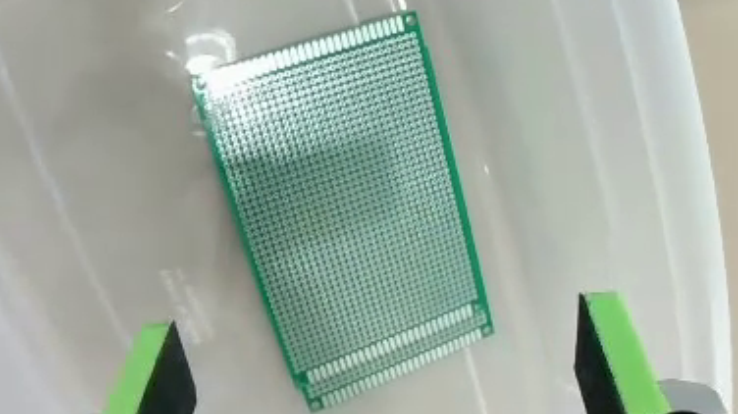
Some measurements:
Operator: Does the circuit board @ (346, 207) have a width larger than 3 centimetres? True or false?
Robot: true
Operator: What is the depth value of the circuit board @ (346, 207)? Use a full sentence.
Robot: The z-distance from the camera to the circuit board @ (346, 207) is 0.252 metres.
